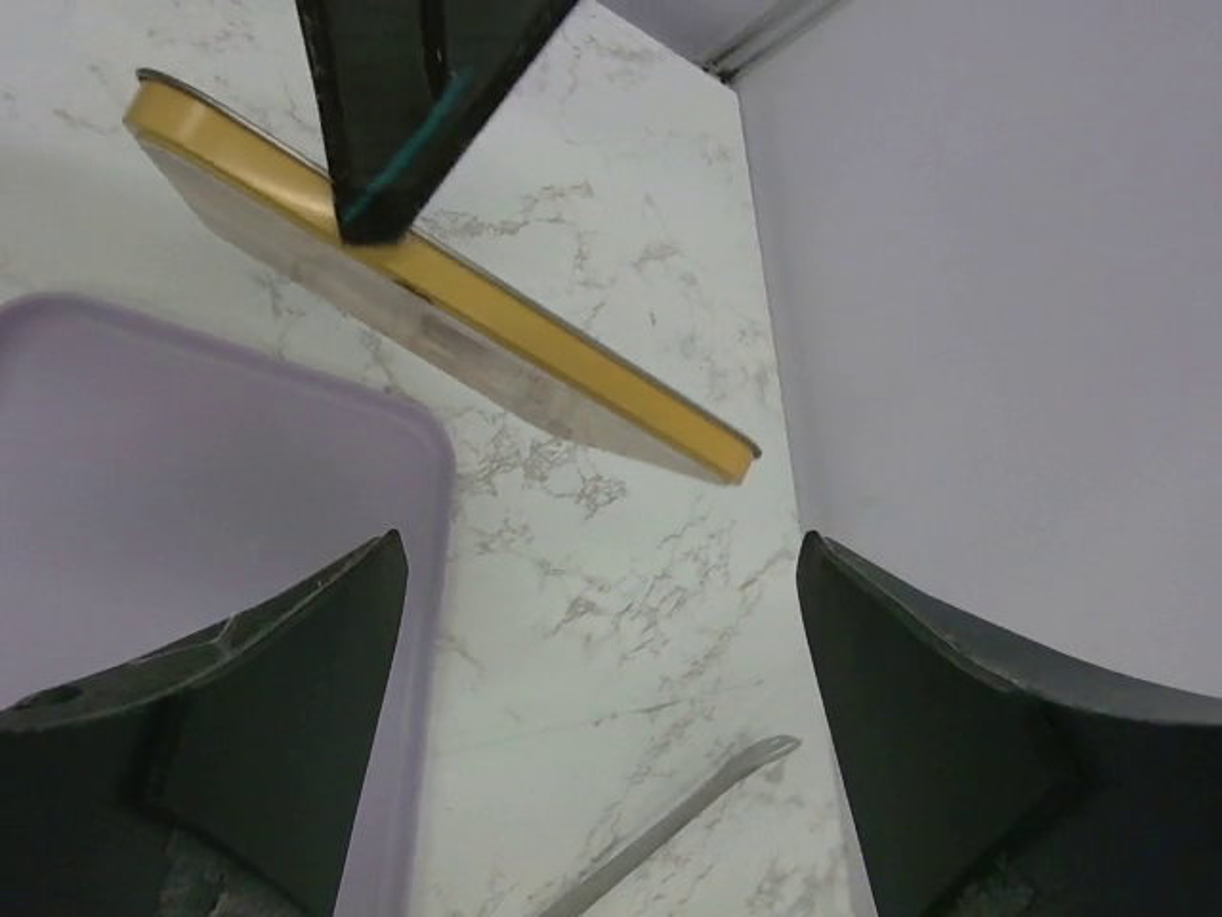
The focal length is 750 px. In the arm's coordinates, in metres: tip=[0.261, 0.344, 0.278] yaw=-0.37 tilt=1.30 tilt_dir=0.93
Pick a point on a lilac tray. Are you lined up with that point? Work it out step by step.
Lilac tray: at (188, 472)
Where the gripper would land, going straight down: (190, 646)
Error right in the image ≈ -0.014 m
Error up in the image ≈ 0.077 m
Image right, in the arm's axes = (cos(yaw), sin(yaw)) = (cos(-0.37), sin(-0.37)) = (0.932, -0.362)
Image up, in the arm's axes = (-sin(yaw), cos(yaw)) = (0.362, 0.932)
Move = error right * image right + error up * image up = -0.014 * (0.932, -0.362) + 0.077 * (0.362, 0.932) = (0.015, 0.077) m
Target = tip + move = (0.261, 0.344) + (0.015, 0.077) = (0.276, 0.421) m
Length of the move = sqrt(0.015^2 + 0.077^2) = 0.078 m
Lined up (within 0.02 m)? 0.078 >= 0.02, so no
